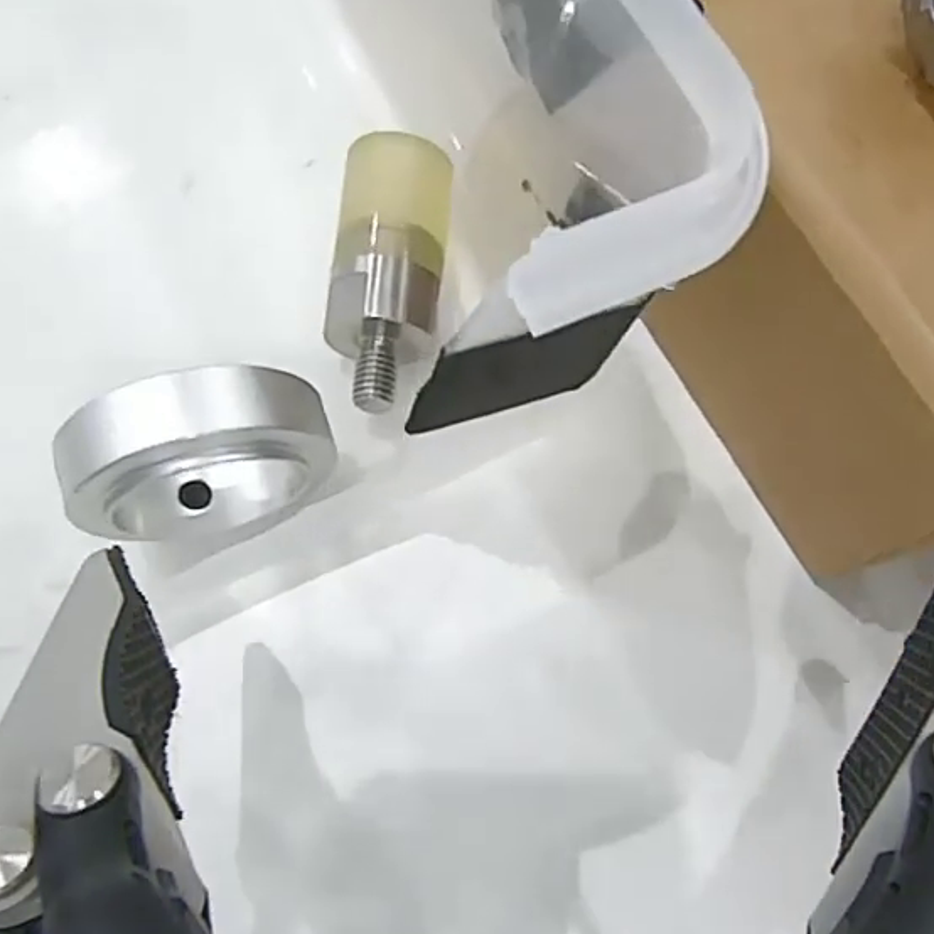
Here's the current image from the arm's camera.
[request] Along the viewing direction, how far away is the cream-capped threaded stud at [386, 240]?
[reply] Roughly 174mm.
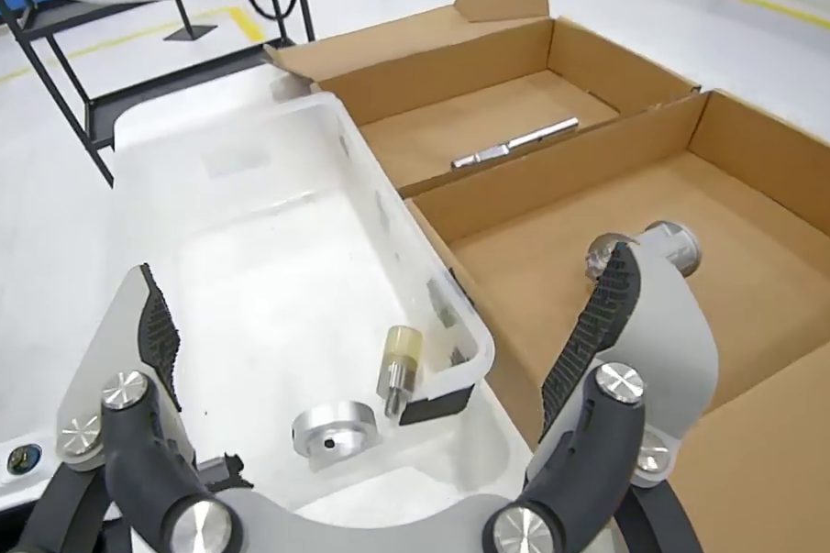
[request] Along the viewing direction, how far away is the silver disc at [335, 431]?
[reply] Roughly 264mm.
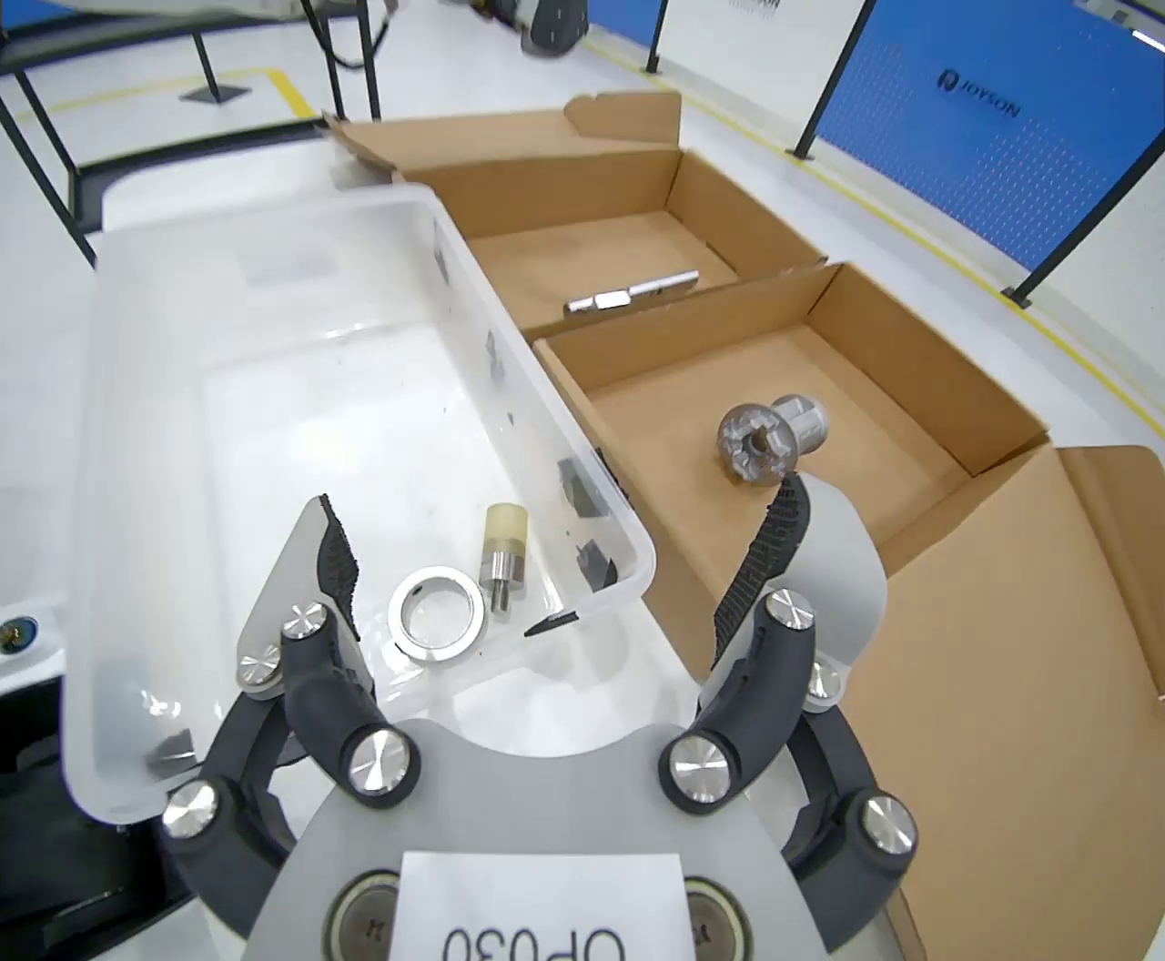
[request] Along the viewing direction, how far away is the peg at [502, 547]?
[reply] Roughly 249mm.
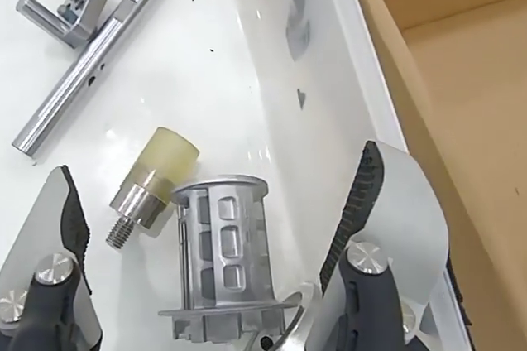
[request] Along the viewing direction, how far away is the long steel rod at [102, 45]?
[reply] Roughly 219mm.
